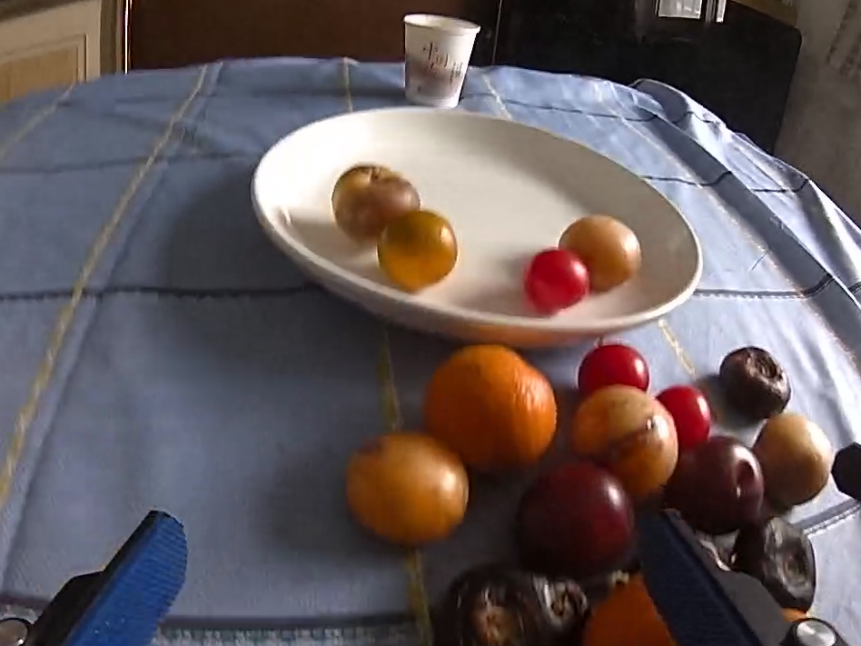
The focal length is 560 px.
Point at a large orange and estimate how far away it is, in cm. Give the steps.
Pixel: (488, 401)
Edge pixels: (441, 364), (543, 453)
Size in pixels = √((543 − 441)² + (453 − 364)²) = 135 px
True size ≈ 4.6 cm
Depth = focal length × true size / size in pixels = 560 × 4.6 / 135 = 19.1 cm
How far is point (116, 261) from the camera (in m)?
0.274
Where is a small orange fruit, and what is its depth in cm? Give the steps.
Pixel: (407, 487)
Edge pixels: (346, 489), (468, 489)
Size in pixels = 468 − 346 = 122 px
True size ≈ 3.9 cm
Depth = focal length × true size / size in pixels = 560 × 3.9 / 122 = 17.9 cm
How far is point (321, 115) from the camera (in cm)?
45.7
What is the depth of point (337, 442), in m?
0.209
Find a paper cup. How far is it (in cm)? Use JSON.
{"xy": [437, 44], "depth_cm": 45.2}
